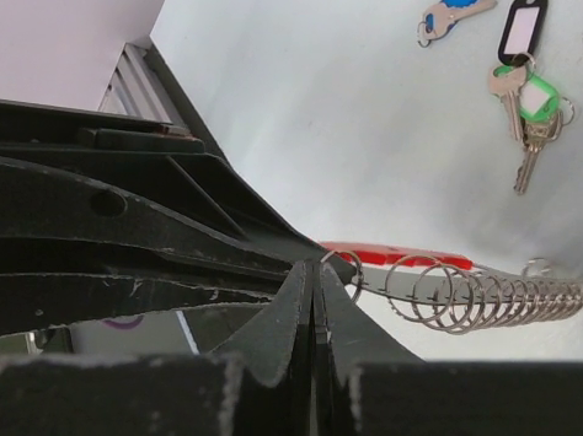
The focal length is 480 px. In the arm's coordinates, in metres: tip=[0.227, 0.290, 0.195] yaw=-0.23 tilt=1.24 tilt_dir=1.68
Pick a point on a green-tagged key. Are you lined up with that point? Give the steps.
Green-tagged key: at (540, 97)
Going straight down, the gripper lands at: (354, 272)
Gap right in the picture ≈ 0.017 m
Gap up in the picture ≈ 0.110 m
Picture right, in the arm's axes = (cos(yaw), sin(yaw)) = (cos(-0.23), sin(-0.23)) = (0.974, -0.228)
Picture up, in the arm's axes = (-sin(yaw), cos(yaw)) = (0.228, 0.974)
Move = gap right × picture right + gap up × picture up = 0.017 × (0.974, -0.228) + 0.110 × (0.228, 0.974) = (0.042, 0.103) m
Target = tip + move = (0.227, 0.290) + (0.042, 0.103) = (0.269, 0.393) m
Distance to move = √(0.042² + 0.103²) = 0.111 m
Lined up (within 0.02 m)? 0.111 ≥ 0.02, so no
